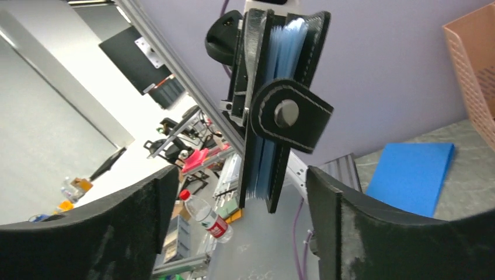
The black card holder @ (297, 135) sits 6cm from the gripper's fingertips.
